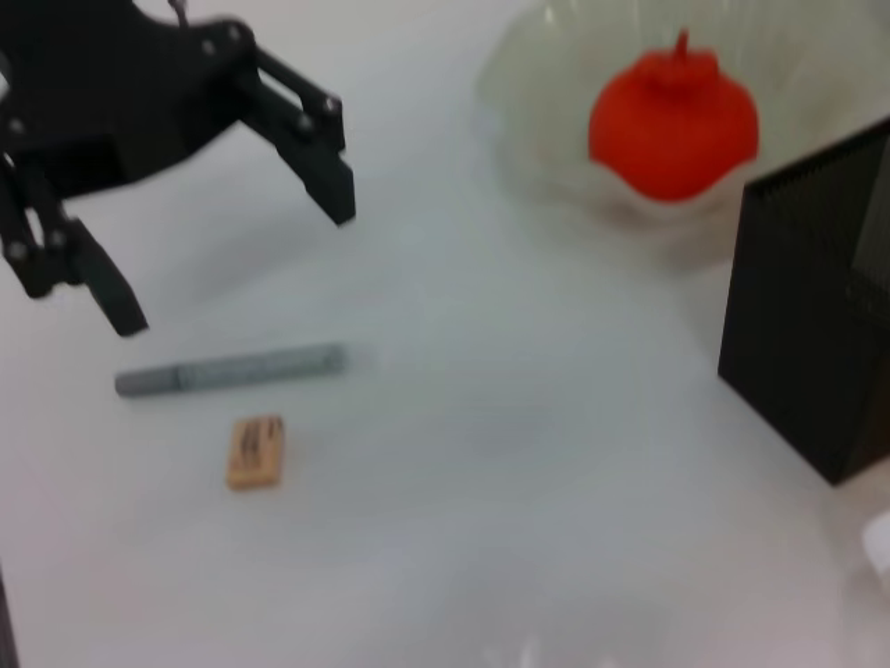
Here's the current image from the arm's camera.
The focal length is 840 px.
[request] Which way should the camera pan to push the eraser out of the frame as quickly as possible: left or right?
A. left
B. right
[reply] B
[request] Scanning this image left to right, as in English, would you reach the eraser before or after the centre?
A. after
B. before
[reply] B
